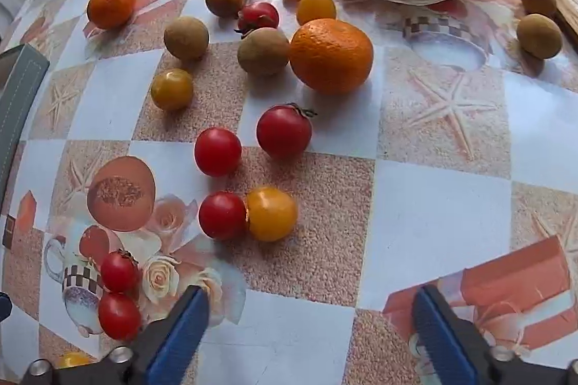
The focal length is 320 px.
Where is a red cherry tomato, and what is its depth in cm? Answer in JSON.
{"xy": [216, 150], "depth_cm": 12.8}
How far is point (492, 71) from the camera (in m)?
0.137
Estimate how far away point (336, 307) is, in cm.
12.7
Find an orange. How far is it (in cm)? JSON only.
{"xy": [331, 53], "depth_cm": 11.6}
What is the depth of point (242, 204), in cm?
12.7
